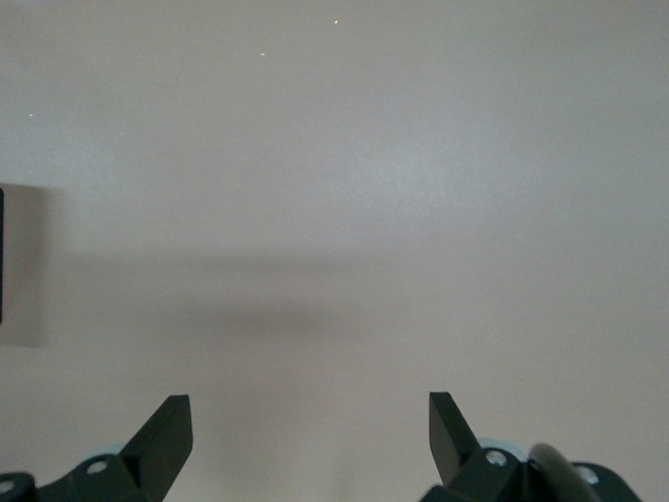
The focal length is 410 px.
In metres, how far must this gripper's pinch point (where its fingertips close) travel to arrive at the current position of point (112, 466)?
0.077

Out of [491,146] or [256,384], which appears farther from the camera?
[256,384]

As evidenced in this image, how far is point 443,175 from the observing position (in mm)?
598

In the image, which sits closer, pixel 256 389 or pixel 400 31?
pixel 400 31

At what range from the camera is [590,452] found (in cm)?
63.7

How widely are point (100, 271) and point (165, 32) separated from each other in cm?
37.4

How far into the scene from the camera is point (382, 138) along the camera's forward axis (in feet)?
1.952

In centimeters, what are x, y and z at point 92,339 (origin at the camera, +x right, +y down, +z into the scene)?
(-39.3, 13.9, 64.4)

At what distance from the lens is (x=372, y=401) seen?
0.639 meters

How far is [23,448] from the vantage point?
2.191ft

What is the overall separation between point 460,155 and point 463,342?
284mm

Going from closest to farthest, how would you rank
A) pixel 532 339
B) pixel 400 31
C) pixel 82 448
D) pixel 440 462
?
pixel 440 462, pixel 400 31, pixel 532 339, pixel 82 448

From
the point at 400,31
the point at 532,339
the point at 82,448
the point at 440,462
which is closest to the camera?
the point at 440,462

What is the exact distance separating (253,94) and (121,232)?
0.293 metres

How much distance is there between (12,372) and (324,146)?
624 millimetres

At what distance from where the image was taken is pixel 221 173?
608 mm

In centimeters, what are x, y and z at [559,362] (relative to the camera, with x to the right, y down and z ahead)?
(34.5, 17.0, 62.3)

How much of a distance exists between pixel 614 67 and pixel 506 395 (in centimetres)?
51.0

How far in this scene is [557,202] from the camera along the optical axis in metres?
0.597

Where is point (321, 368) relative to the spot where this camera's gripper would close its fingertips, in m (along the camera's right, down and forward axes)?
(-0.014, 0.123, 0.473)

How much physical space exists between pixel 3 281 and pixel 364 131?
615 mm

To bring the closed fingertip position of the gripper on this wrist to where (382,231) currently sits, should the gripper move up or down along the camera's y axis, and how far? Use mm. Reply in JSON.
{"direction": "up", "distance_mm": 91}

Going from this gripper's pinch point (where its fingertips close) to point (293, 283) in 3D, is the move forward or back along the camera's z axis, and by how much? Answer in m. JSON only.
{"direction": "forward", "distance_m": 0.459}

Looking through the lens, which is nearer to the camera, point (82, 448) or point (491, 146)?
point (491, 146)

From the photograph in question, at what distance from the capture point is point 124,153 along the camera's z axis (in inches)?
23.99

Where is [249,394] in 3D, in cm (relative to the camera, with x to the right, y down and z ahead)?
(-14.1, 22.7, 64.5)

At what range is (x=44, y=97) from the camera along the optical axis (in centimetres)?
60.4
